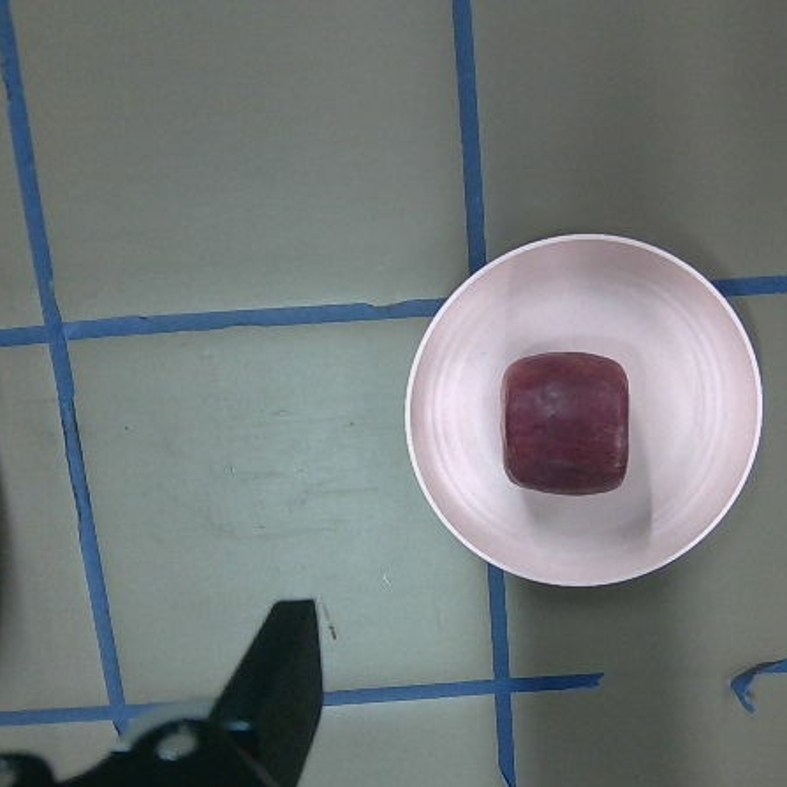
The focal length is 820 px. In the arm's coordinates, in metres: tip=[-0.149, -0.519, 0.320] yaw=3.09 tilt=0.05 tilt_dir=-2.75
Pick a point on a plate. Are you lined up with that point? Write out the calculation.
Plate: pixel (458, 485)
Spot straight below the gripper: (516, 406)
Error right in the picture ≈ -0.031 m
Error up in the picture ≈ -0.056 m
Picture right, in the arm's axes = (cos(yaw), sin(yaw)) = (cos(3.09), sin(3.09)) = (-0.999, 0.052)
Picture up, in the arm's axes = (-sin(yaw), cos(yaw)) = (-0.052, -0.999)
Move = error right × picture right + error up × picture up = -0.031 × (-0.999, 0.052) + (-0.056) × (-0.052, -0.999) = (0.034, 0.054) m
Goal = tip + move = (-0.149, -0.519) + (0.034, 0.054) = (-0.115, -0.465) m
Distance to move = √(0.034² + 0.054²) = 0.064 m
Lined up (within 0.02 m)? 0.064 ≥ 0.02, so no
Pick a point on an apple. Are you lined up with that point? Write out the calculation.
Apple: pixel (566, 421)
Spot straight below the gripper: (516, 406)
Error right in the picture ≈ 0.023 m
Error up in the picture ≈ -0.007 m
Picture right, in the arm's axes = (cos(yaw), sin(yaw)) = (cos(3.09), sin(3.09)) = (-0.999, 0.052)
Picture up, in the arm's axes = (-sin(yaw), cos(yaw)) = (-0.052, -0.999)
Move = error right × picture right + error up × picture up = 0.023 × (-0.999, 0.052) + (-0.007) × (-0.052, -0.999) = (-0.023, 0.008) m
Goal = tip + move = (-0.149, -0.519) + (-0.023, 0.008) = (-0.172, -0.511) m
Distance to move = √((-0.023)² + 0.008²) = 0.024 m
Lined up (within 0.02 m)? 0.024 ≥ 0.02, so no
